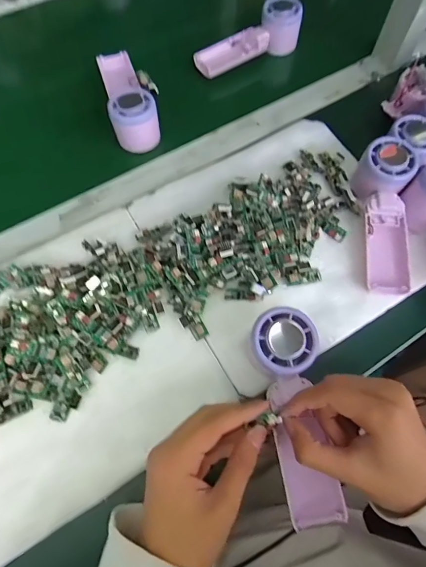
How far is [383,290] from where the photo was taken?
372 millimetres

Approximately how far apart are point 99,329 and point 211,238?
136mm

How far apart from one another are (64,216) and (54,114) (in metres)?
0.47

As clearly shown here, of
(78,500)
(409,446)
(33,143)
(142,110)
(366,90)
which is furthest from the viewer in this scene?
(33,143)

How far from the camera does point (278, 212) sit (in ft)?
1.23

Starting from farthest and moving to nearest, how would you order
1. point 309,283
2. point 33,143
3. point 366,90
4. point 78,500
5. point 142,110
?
point 33,143
point 366,90
point 142,110
point 309,283
point 78,500

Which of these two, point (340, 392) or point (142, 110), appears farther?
point (142, 110)

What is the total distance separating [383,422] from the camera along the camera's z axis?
0.26m

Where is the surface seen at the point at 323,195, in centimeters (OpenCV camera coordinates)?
(12.7, -10.1, 41.5)

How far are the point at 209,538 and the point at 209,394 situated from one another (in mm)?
111

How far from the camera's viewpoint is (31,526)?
311 mm

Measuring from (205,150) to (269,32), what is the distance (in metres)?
0.21

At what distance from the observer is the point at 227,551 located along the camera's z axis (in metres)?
0.38

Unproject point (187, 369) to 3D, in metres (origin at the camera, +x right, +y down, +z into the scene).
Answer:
(-0.024, 0.081, 0.356)

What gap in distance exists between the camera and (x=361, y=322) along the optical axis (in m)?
0.37

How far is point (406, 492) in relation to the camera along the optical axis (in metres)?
0.26

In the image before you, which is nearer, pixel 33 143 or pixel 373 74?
pixel 373 74

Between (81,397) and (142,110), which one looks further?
(142,110)

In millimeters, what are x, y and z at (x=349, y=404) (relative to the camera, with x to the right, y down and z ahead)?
(100, 88, 273)

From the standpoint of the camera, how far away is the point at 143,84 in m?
0.47

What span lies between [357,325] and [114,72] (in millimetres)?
440

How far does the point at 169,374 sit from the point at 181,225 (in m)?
0.15

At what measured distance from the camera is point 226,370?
35.6cm
